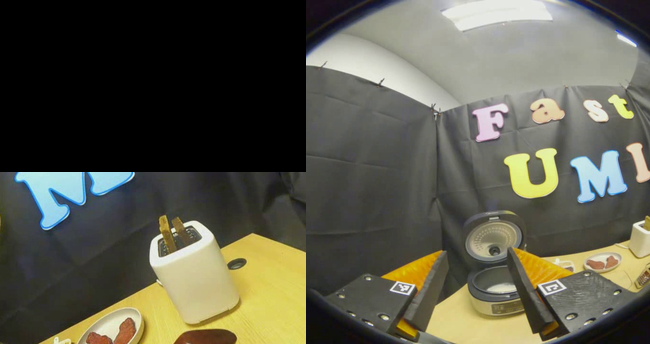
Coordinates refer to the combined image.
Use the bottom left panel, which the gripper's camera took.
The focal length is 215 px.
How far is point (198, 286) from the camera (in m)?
0.35
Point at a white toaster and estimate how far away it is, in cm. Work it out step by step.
Pixel: (194, 273)
Endpoints: (163, 286), (224, 258)
Size in pixels = √((224 − 163)² + (286 − 258)²) = 67 px
Physical size ≈ 11.1 cm
Depth = focal length × physical size ÷ size in pixels = 215 × 11.1 ÷ 67 = 35.6 cm
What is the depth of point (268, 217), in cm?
69.1
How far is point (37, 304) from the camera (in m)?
0.65
